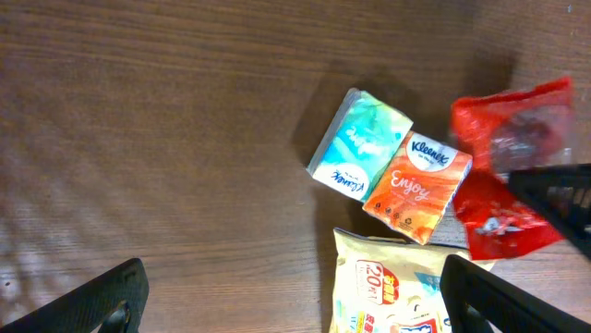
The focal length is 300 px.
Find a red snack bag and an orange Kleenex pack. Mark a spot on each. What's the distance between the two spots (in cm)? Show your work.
Red snack bag: at (512, 125), depth ≈ 22.1 cm
Orange Kleenex pack: at (428, 169), depth ≈ 21.9 cm
Gap across the image ≈ 7.3 cm
Depth gap = 22.1 - 21.9 = 0.2 cm
Straight-line distance = sqrt(gap across the image^2 + depth gap^2) = sqrt(7.3^2 + 0.2^2) = 7.3 cm
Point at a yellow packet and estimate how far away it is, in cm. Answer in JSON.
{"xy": [386, 292], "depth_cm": 23.5}
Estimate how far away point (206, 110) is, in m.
0.228
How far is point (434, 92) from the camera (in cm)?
25.7
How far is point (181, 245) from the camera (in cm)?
24.8
